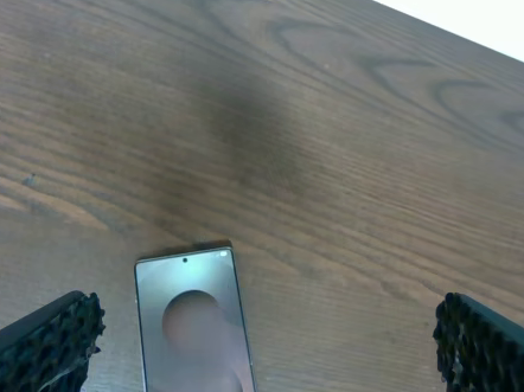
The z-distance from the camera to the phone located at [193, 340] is 28.2 cm.
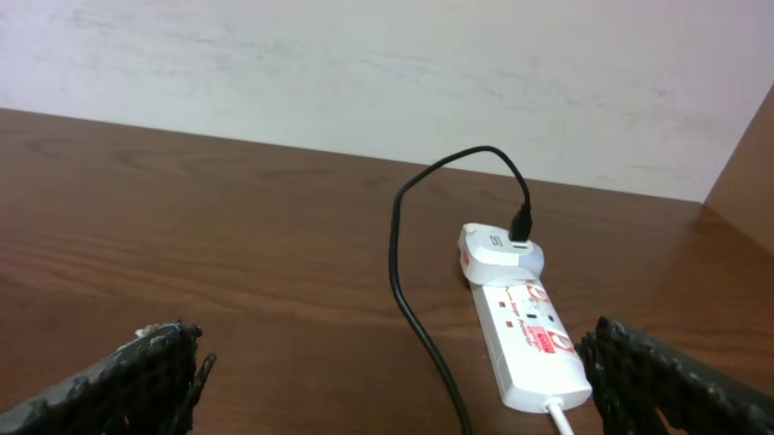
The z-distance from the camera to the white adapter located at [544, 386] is 26.0 cm.
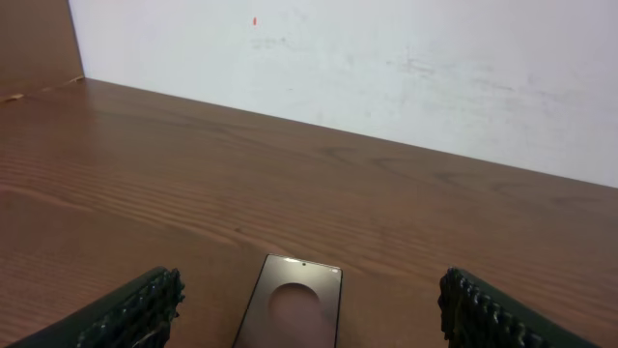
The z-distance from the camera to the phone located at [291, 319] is 25.9 cm.
